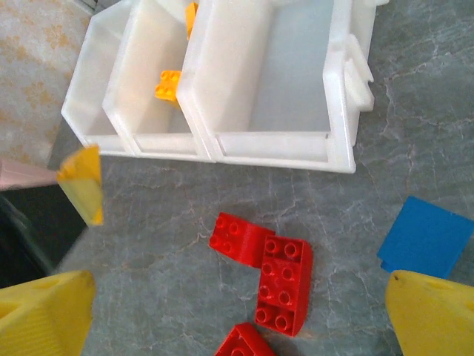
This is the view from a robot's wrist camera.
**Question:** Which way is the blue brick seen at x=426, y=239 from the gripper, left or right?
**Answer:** Relative to my fingers, the blue brick seen at x=426, y=239 is on my right.

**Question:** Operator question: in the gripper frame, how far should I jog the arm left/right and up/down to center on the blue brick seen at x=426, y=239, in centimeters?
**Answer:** The alignment correction needed for the blue brick seen at x=426, y=239 in the end effector's frame is 9.6 cm to the right and 2.2 cm down.

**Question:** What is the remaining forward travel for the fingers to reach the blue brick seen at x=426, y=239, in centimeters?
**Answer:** Measured along the approach axis, the fingertips are short of the blue brick seen at x=426, y=239 by 5.1 cm.

